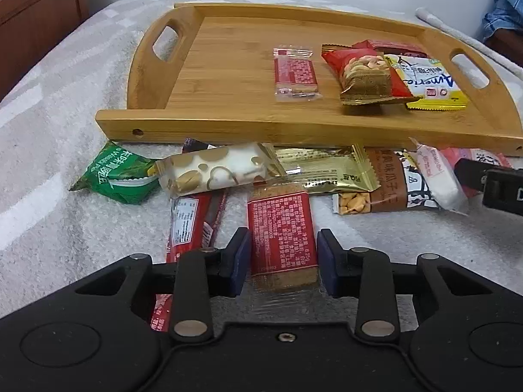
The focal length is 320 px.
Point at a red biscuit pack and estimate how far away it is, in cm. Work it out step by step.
Position in the image: (296, 79)
Edge pixels: (274, 75), (315, 72)
Size in pixels = √((315 − 274)² + (75 − 72)²) = 41 px
Real size ≈ 3.7 cm
Distance = focal length × real size / size in pixels = 320 × 3.7 / 41 = 28.9 cm
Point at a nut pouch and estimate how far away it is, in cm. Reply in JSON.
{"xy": [368, 77], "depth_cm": 23.3}
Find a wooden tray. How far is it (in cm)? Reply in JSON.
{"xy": [220, 69], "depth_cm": 28.2}
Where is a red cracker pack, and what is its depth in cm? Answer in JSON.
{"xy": [282, 236], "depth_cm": 15.0}
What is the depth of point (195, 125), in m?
0.20
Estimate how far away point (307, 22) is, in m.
0.39
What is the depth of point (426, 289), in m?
0.08
